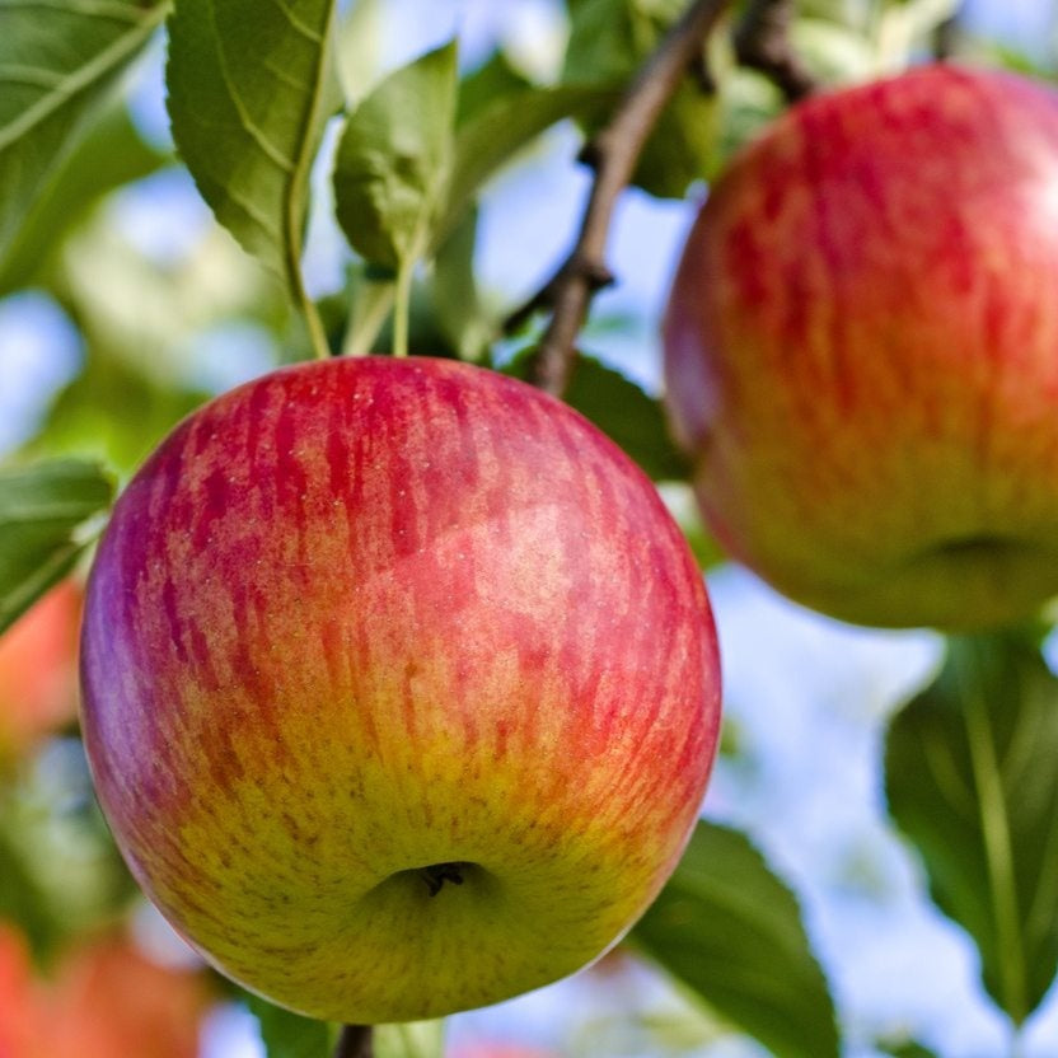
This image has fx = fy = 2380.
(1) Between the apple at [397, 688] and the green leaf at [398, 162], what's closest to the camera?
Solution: The apple
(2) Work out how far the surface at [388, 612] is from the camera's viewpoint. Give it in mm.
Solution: About 261 mm
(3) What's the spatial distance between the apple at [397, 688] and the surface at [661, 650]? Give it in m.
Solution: About 0.034 m
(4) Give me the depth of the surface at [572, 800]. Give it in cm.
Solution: About 26.6 cm
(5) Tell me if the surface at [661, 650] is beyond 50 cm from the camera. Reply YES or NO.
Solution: NO
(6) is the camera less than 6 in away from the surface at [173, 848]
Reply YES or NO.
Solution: NO
